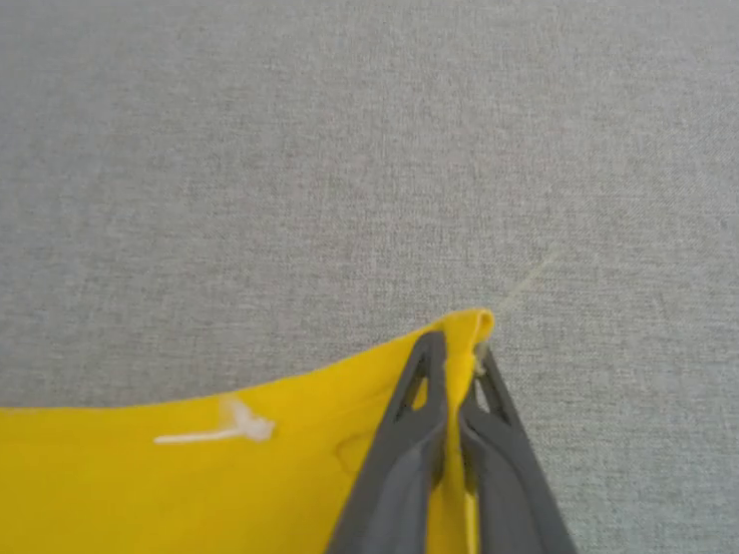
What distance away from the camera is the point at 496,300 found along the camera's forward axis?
5.91 inches

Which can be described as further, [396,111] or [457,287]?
[396,111]

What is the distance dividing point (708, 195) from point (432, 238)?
98 millimetres

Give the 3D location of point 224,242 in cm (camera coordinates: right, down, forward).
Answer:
(-4.6, -1.1, 16.8)

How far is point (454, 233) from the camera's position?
0.531 ft

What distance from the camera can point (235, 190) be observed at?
0.583ft

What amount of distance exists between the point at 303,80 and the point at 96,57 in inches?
3.46

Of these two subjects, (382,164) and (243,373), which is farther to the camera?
(382,164)

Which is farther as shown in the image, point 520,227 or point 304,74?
point 304,74

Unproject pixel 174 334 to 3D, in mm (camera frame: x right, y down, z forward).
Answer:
(-58, 17, 156)

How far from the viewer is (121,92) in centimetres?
20.6

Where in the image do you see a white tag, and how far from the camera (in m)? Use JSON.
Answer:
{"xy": [221, 432], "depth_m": 0.141}

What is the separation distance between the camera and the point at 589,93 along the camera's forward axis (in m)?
0.186

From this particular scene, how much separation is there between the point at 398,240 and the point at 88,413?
0.340 ft

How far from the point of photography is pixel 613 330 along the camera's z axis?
0.142m

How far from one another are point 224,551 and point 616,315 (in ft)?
0.419

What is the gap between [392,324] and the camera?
0.150 m

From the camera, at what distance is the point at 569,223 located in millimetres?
160
